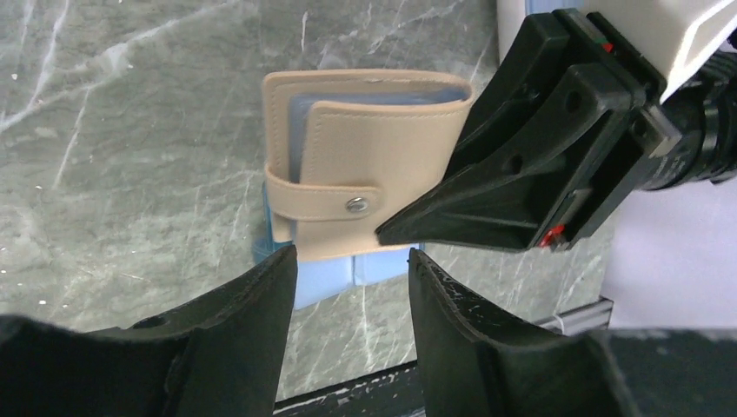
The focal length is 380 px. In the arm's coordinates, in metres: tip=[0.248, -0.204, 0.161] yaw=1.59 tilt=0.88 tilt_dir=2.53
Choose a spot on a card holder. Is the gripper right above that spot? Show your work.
Card holder: pixel (364, 125)
Where the gripper would land: (309, 233)
Gap right in the image ~ 0.001 m
Gap up in the image ~ 0.050 m
Image right, in the arm's axes = (cos(yaw), sin(yaw)) = (cos(1.59), sin(1.59)) = (-0.019, 1.000)
Image up, in the arm's axes = (-sin(yaw), cos(yaw)) = (-1.000, -0.019)
Move = gap right * image right + gap up * image up = 0.001 * (-0.019, 1.000) + 0.050 * (-1.000, -0.019) = (-0.050, 0.000) m
New position = tip + move = (0.248, -0.204) + (-0.050, 0.000) = (0.198, -0.204) m
Distance to move = sqrt((-0.050)**2 + 0.000**2) = 0.050 m
Lined up (within 0.02 m)? 0.050 >= 0.02, so no
